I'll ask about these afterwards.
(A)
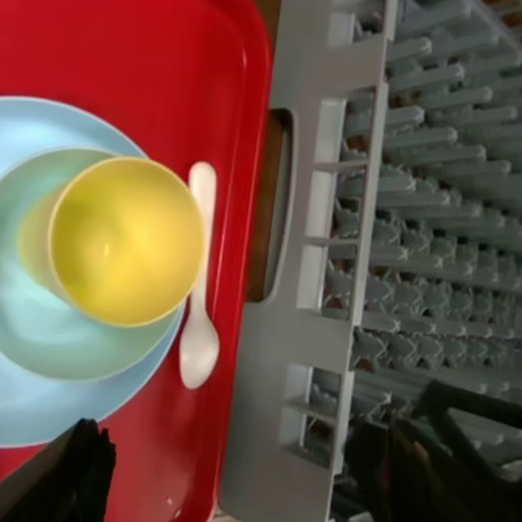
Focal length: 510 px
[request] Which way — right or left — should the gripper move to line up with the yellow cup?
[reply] left
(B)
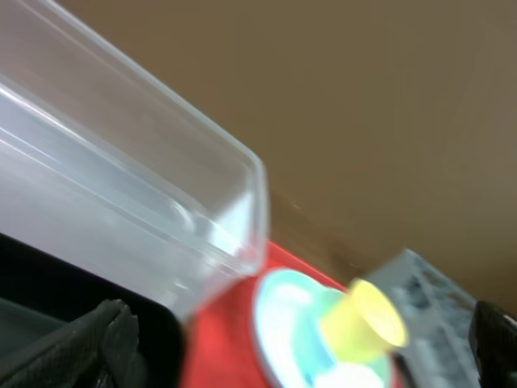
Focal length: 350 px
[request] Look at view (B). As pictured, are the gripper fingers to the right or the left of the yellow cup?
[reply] left
